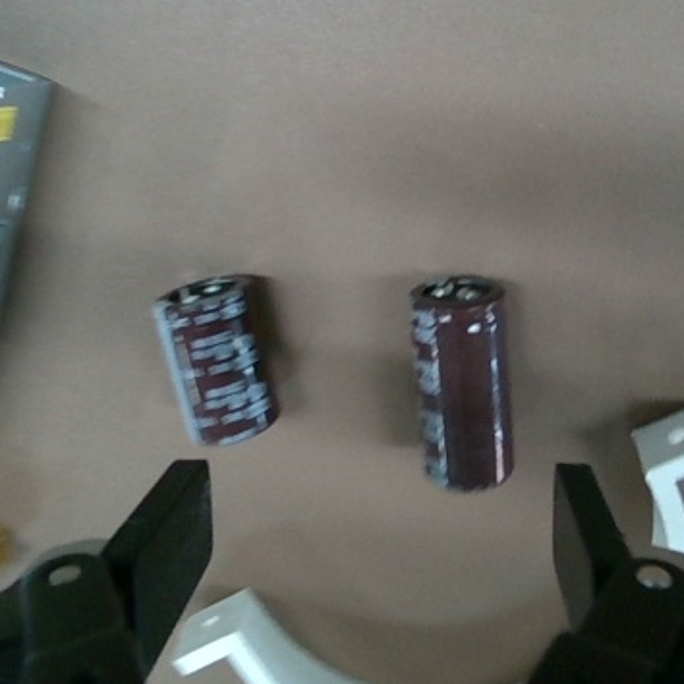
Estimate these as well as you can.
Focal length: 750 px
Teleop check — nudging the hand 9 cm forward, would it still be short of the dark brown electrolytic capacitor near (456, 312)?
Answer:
no
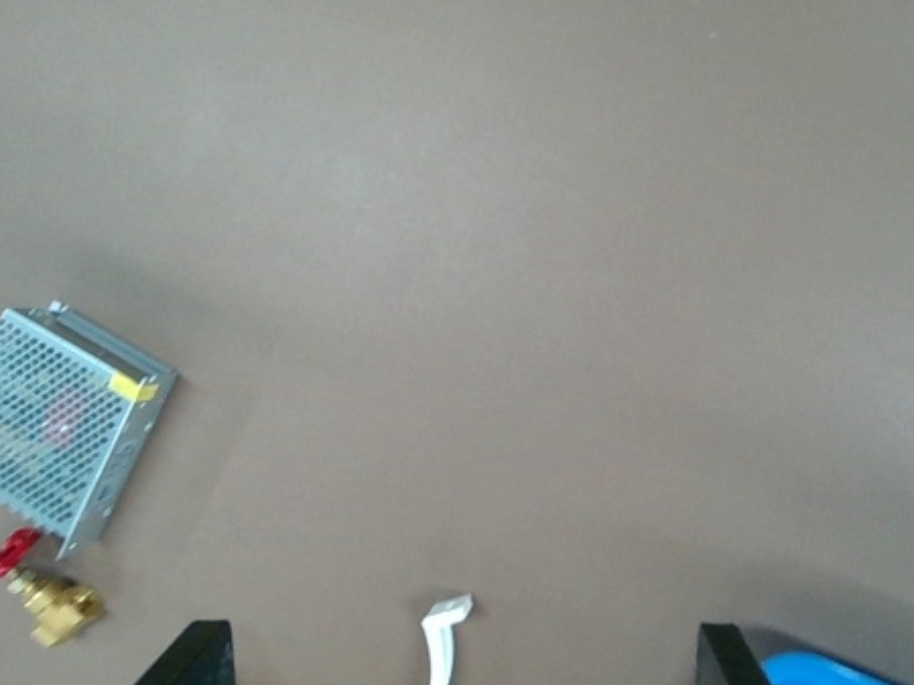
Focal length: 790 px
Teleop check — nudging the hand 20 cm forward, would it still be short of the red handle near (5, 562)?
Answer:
yes
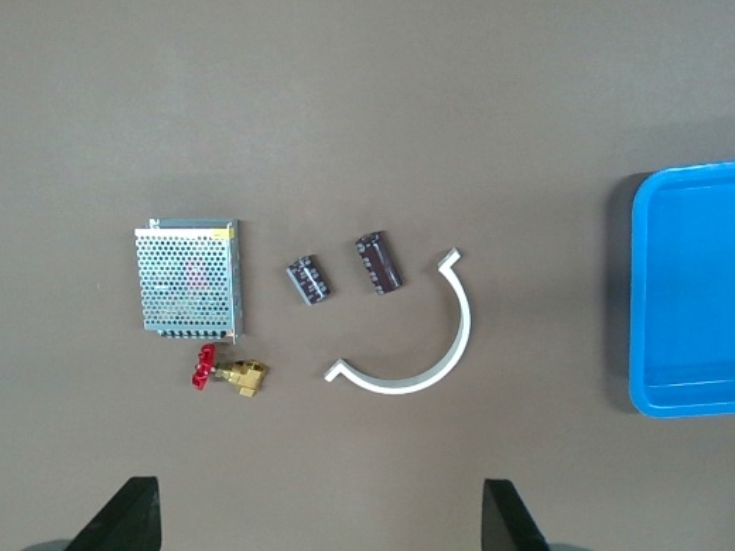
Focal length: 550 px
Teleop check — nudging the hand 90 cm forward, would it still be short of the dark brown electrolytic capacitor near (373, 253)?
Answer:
no
